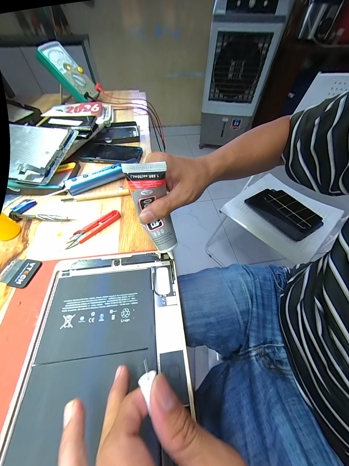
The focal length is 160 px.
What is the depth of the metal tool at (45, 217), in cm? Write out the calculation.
Edge pixels: (9, 215), (75, 220)
True span parallel to the image plane ≈ 11.8 cm
Span in pixels = √((75 − 9)² + (220 − 215)²) = 66 px
Depth = focal length × true span / span in pixels = 160 × 11.8 / 66 = 28.6 cm
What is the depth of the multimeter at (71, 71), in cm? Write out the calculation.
Edge pixels: (42, 44), (92, 100)
True span parallel to the image plane ≈ 26.5 cm
Span in pixels = √((92 − 42)² + (100 − 44)²) = 75 px
Depth = focal length × true span / span in pixels = 160 × 26.5 / 75 = 56.5 cm
